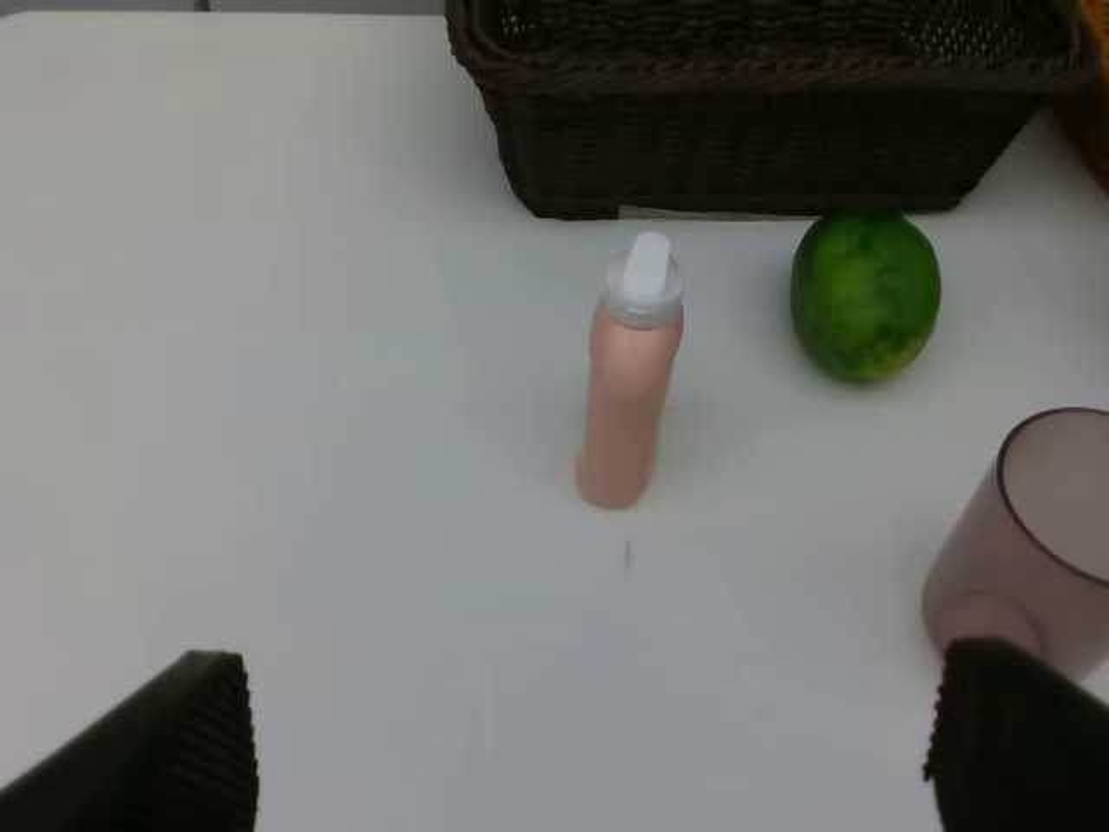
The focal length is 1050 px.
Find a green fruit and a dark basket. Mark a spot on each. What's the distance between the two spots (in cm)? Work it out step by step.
Green fruit: pixel (865, 295), depth ≈ 44.2 cm
Dark basket: pixel (763, 122), depth ≈ 48.0 cm
Gap in the image plane ≈ 9.1 cm
Depth gap = 48.0 − 44.2 = 3.8 cm
Total distance = √(gap in the image plane² + depth gap²) = √(9.1² + 3.8²) = 9.9 cm
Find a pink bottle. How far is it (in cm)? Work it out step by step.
Location: (628, 383)
Edges: (589, 362), (669, 378)
Apparent size = √((669 − 589)² + (378 − 362)²) = 82 px
Physical size ≈ 2.9 cm
Depth = focal length × physical size ÷ apparent size = 1050 × 2.9 ÷ 82 = 37.1 cm
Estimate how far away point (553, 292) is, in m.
0.504
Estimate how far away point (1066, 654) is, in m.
0.345
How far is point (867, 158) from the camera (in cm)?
50.7
